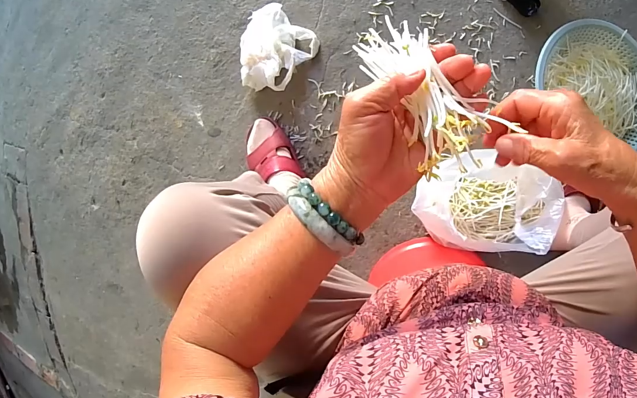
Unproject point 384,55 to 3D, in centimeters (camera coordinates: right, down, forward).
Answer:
(5.0, -11.6, 27.4)

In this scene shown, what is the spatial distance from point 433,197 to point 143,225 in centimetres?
49.5

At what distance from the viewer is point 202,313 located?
10.29 inches

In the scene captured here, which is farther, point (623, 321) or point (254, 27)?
point (254, 27)

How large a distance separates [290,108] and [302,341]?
0.495 meters

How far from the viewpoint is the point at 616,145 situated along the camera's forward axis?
189 mm

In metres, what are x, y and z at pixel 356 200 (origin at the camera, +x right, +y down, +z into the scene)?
(0.028, 0.001, 0.269)

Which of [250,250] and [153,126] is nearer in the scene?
[250,250]

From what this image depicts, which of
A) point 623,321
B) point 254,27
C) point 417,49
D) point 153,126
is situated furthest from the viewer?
point 153,126

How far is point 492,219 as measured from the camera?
648 millimetres

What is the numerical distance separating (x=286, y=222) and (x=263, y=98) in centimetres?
53.5

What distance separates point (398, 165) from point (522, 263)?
1.814ft

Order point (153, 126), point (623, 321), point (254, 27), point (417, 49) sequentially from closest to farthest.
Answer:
point (417, 49)
point (623, 321)
point (254, 27)
point (153, 126)

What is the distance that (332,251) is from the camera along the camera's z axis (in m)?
0.271

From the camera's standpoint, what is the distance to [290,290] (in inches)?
10.62

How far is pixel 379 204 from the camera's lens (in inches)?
10.78

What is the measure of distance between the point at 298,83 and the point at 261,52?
103 mm

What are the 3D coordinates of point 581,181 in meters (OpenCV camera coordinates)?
(0.182, -0.010, 0.204)

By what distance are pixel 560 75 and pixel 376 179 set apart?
554 millimetres

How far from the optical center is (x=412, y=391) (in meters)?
0.209

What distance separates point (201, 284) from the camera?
0.904 ft

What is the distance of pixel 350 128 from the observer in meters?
0.250
